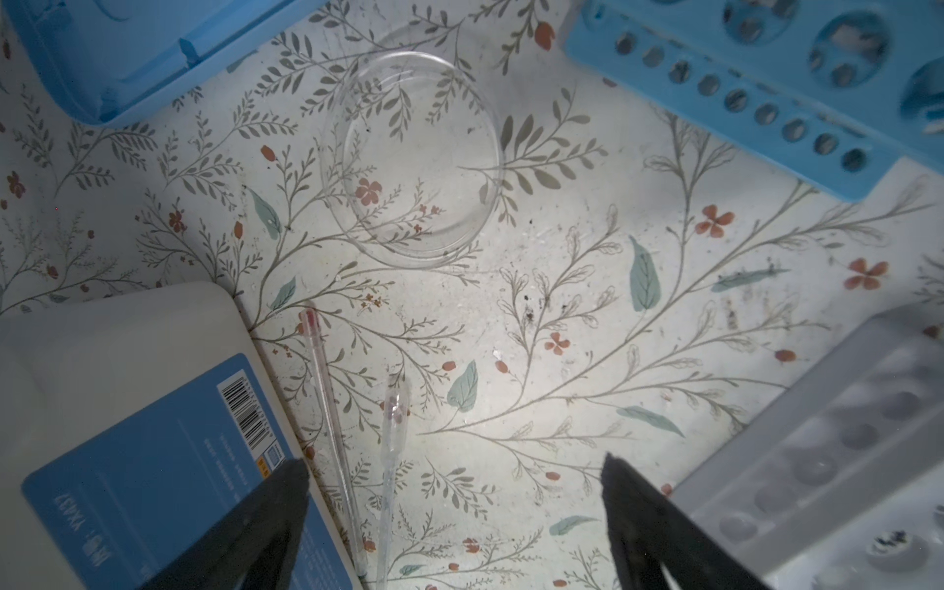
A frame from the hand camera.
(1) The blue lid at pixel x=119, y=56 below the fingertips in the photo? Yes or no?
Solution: no
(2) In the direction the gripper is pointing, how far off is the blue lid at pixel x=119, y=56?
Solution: 0.164 metres
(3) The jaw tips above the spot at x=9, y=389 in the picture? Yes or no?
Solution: no
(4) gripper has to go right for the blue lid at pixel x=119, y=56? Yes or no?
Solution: no
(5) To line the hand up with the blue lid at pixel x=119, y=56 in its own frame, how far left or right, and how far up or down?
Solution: left: 0.188 metres, up: 0.113 metres
